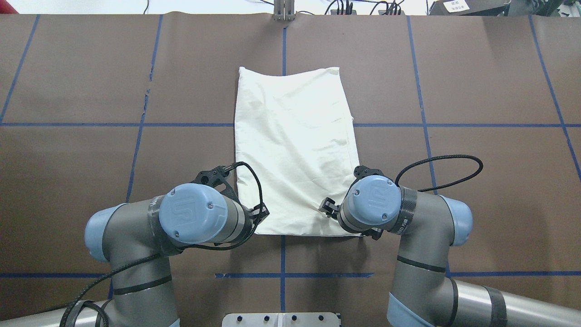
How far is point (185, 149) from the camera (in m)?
0.867
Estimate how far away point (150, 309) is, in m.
0.411
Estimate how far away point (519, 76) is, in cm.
97.2
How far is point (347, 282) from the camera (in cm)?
75.6
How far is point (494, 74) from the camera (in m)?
0.973
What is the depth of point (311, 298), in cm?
73.9
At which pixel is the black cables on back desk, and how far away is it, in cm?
(342, 5), 113.8 cm
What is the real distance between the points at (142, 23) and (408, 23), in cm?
86.1
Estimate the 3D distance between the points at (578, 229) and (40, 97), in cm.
150.2
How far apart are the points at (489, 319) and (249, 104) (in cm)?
71.0
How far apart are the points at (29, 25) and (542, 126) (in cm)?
159.6
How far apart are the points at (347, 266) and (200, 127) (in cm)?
54.1
